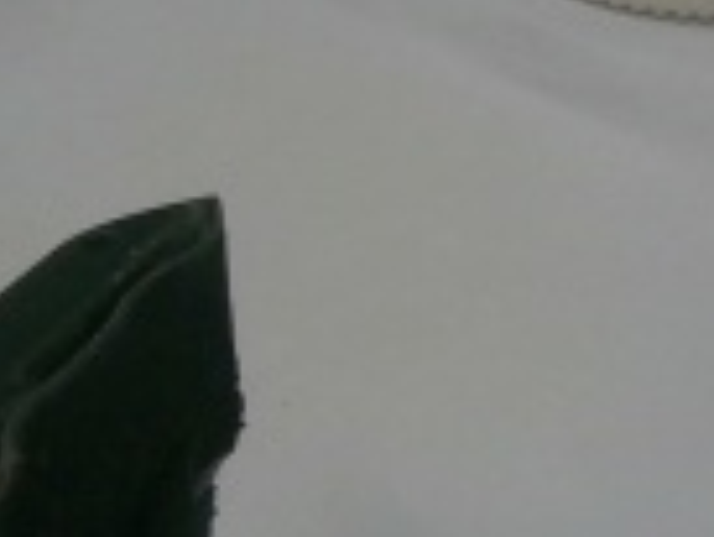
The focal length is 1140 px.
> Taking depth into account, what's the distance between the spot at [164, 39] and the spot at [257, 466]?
Around 19.3 cm, point to point.
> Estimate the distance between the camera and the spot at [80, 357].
The camera is 7.6 cm from the spot at [80, 357].
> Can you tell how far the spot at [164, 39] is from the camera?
Estimated at 37.8 cm.
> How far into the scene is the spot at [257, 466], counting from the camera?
22.7 cm from the camera.
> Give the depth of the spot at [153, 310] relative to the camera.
Approximately 8.4 cm.
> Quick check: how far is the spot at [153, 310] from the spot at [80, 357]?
roughly 0.9 cm
